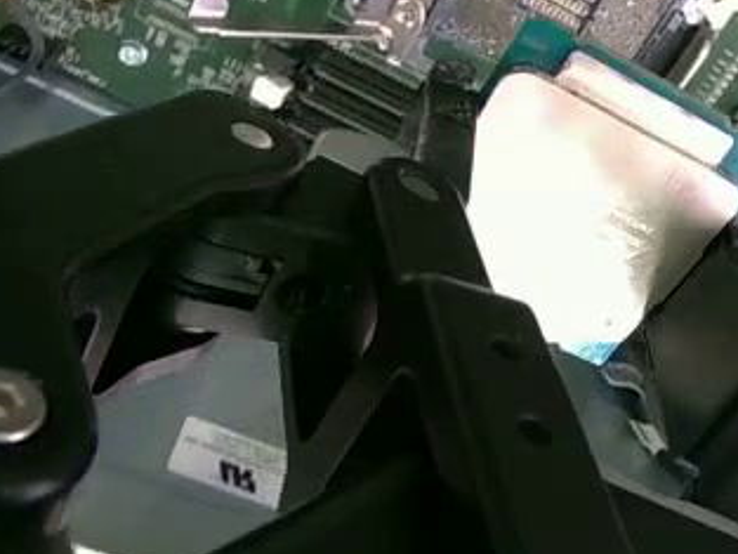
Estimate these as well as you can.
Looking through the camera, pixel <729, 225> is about 14.3 centimetres away.
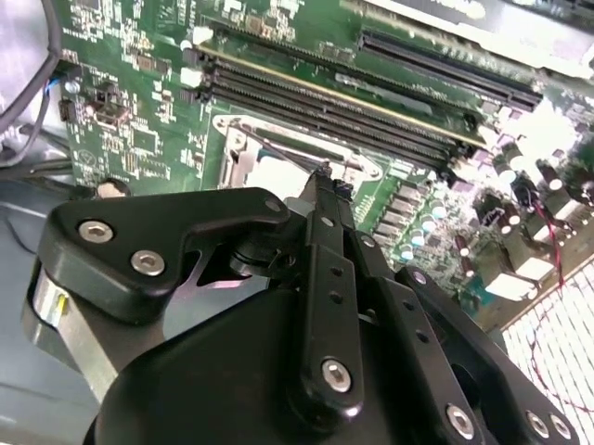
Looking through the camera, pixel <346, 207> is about 14.4 centimetres away.
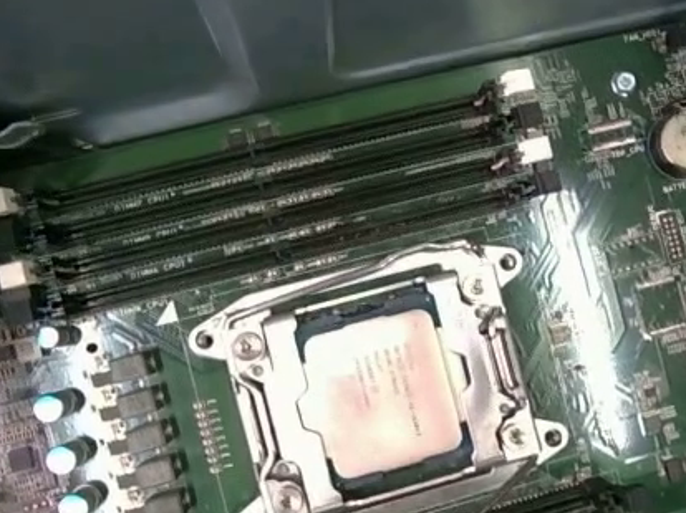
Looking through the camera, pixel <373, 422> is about 18.8 centimetres away.
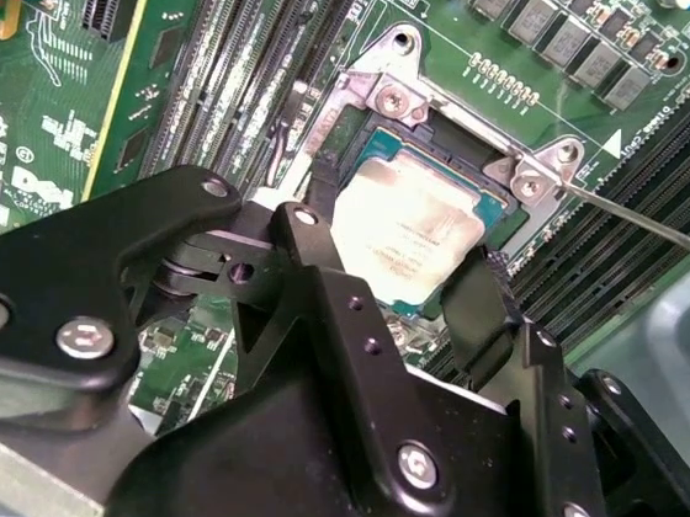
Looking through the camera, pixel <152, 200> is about 9.2 centimetres away.
